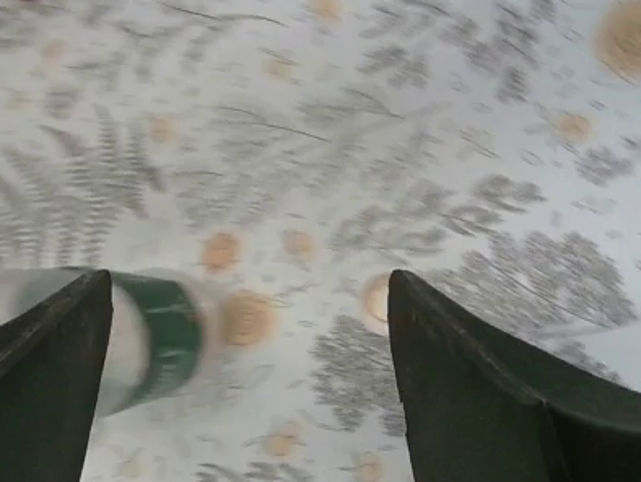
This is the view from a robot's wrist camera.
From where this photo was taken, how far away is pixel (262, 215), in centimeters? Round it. Approx. 35 cm.
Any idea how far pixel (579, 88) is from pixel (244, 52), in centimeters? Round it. Approx. 17 cm.
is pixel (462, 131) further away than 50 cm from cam No.
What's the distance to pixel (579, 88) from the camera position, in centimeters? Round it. Approx. 31 cm.
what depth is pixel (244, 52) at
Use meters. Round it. Approx. 0.35 m.
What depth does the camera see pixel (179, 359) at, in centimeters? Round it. Approx. 28 cm.
